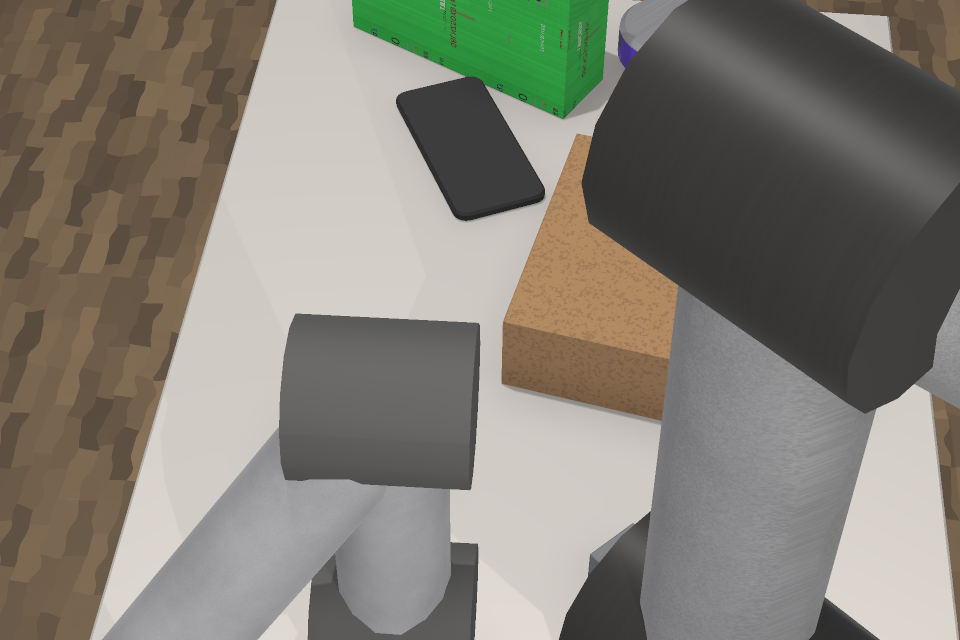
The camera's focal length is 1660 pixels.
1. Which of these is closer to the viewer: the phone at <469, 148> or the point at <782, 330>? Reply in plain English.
Of the point at <782, 330> and the phone at <469, 148>, the one nearer the lens is the point at <782, 330>.
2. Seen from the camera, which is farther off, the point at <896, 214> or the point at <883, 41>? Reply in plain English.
Comparing the point at <883, 41> and the point at <896, 214>, the more distant object is the point at <883, 41>.
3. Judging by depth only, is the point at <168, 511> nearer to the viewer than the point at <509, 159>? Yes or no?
Yes.
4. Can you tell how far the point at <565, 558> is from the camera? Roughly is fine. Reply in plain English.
From the viewpoint of this photo, the point at <565, 558> is 1.1 m away.
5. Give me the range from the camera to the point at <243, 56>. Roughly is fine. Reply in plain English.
The distance between the lens and the point at <243, 56> is 2.5 m.
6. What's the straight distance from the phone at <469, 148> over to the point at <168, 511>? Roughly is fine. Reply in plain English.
The vector from the phone at <469, 148> to the point at <168, 511> has a length of 0.4 m.
